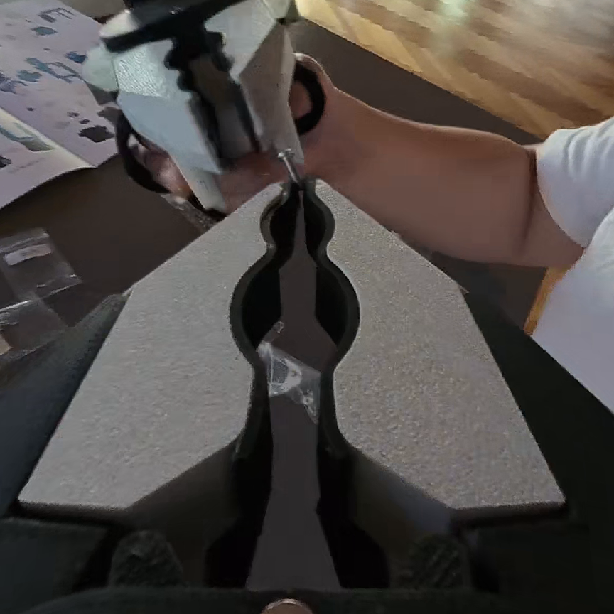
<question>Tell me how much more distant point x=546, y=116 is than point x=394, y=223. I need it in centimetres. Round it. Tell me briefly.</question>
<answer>310 cm farther.</answer>
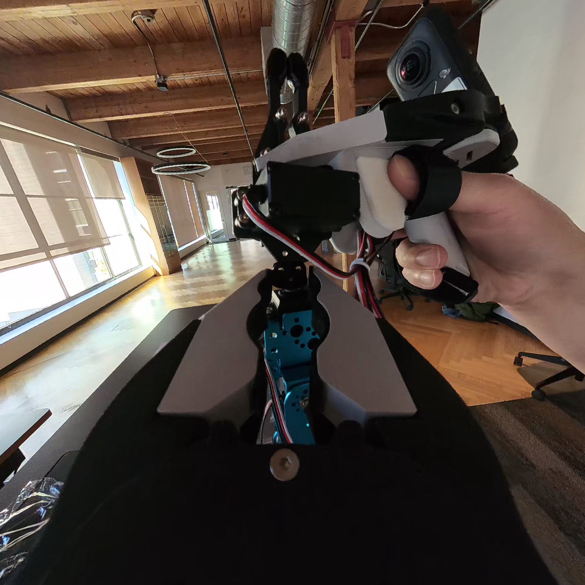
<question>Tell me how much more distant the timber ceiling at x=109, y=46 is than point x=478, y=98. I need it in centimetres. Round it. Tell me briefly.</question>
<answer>289 cm farther.</answer>
